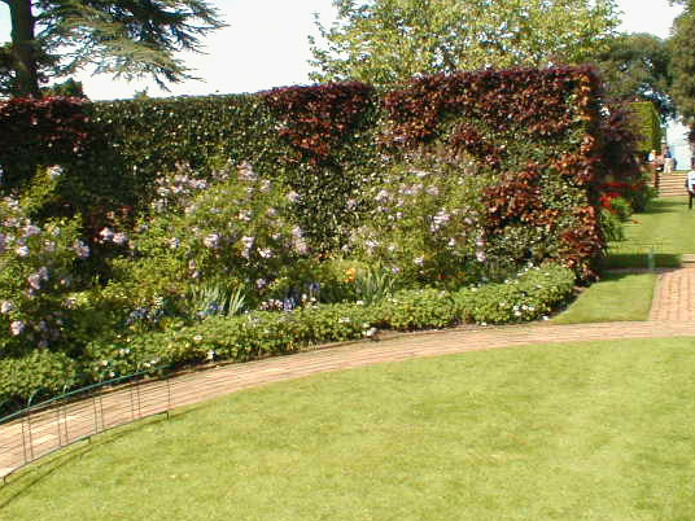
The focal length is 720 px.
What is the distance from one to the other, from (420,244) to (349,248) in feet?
5.60

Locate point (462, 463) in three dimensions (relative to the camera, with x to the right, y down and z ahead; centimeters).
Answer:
(73, 129, 456)

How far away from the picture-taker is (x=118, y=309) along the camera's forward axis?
27.2 feet

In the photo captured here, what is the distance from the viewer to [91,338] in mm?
7430

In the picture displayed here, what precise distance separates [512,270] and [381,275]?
2.21 metres

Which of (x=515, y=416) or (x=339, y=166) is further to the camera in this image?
(x=339, y=166)

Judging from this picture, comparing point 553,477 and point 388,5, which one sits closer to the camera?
point 553,477

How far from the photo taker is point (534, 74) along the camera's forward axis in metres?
10.5

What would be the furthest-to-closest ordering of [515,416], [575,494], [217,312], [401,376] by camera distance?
[217,312] > [401,376] > [515,416] > [575,494]

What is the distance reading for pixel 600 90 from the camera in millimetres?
11326

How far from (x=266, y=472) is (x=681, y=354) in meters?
4.31

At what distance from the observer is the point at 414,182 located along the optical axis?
377 inches

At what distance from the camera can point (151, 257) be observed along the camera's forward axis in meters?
9.13

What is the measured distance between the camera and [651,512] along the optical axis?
3.80m

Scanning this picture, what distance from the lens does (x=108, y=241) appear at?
10.4 metres

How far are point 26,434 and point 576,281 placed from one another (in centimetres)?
779

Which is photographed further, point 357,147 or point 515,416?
point 357,147

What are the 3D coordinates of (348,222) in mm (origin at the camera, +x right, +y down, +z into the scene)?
(12, -595, 11095)

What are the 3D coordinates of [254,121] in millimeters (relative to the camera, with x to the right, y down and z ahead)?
(-1427, -2149, 11017)

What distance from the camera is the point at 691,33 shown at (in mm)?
47305

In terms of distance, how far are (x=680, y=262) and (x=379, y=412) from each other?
871 centimetres

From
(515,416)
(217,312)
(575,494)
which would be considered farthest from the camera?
(217,312)

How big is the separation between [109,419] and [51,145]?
570 centimetres
